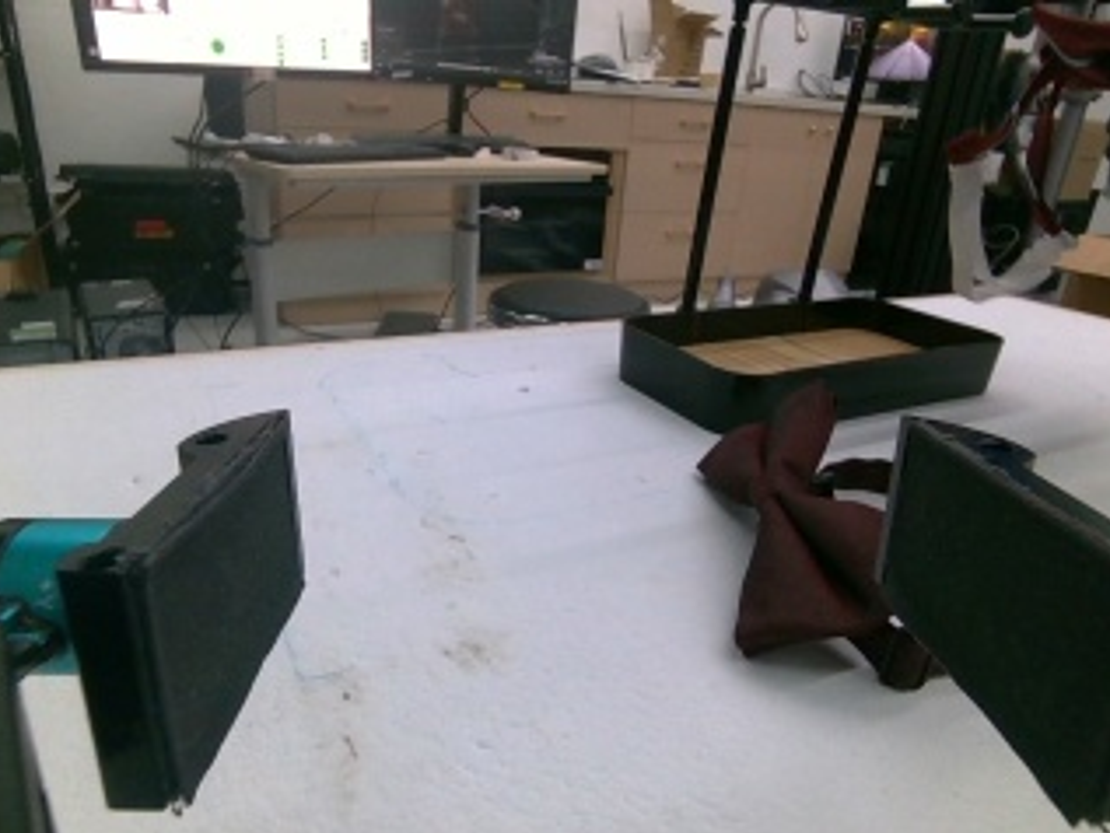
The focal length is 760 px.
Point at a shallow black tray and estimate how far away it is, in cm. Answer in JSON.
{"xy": [719, 397], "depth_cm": 33.6}
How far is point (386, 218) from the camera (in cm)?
251.7
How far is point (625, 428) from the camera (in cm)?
34.2
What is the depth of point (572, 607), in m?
0.22
